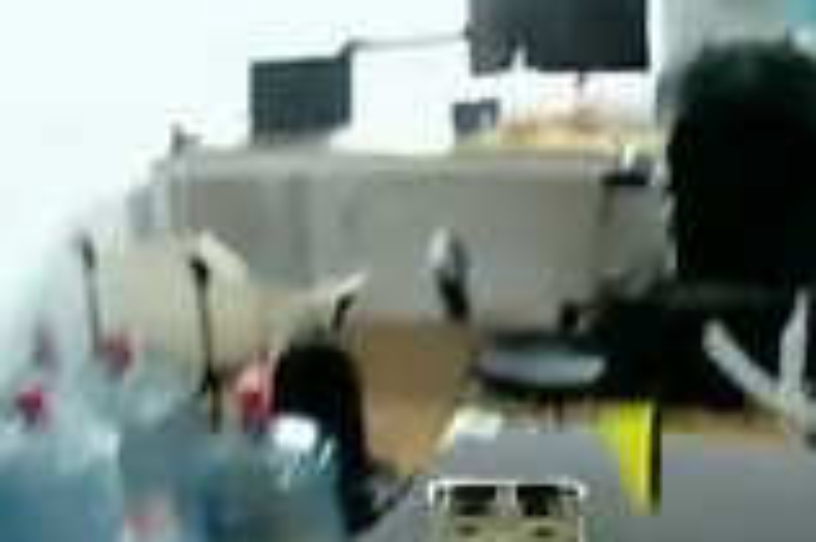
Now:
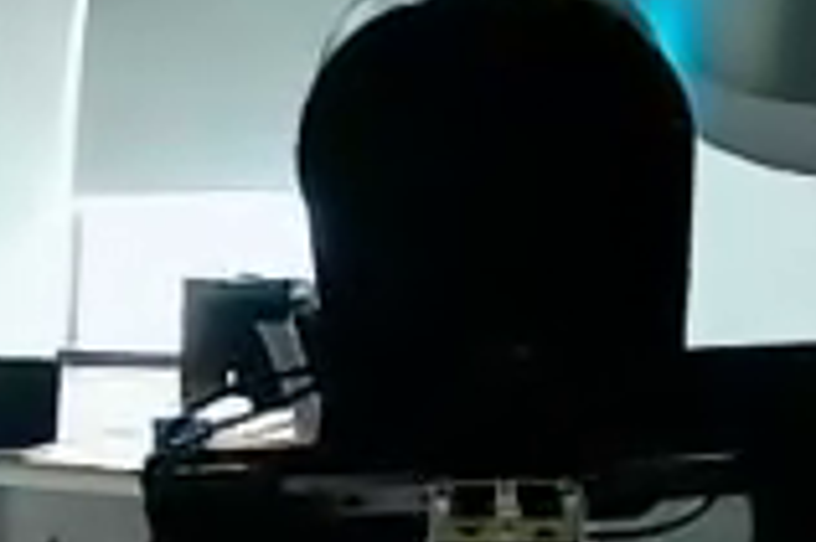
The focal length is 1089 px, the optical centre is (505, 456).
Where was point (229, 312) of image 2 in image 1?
out of view
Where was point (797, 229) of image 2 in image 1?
out of view
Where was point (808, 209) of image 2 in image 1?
out of view
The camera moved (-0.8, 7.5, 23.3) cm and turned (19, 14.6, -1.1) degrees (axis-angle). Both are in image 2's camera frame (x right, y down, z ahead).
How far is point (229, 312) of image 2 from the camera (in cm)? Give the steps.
Match in image 1: out of view, so can't triangulate
Estimated depth ~ 262.9 cm
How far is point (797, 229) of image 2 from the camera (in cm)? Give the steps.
Match in image 1: out of view, so can't triangulate
Estimated depth ~ 276.8 cm
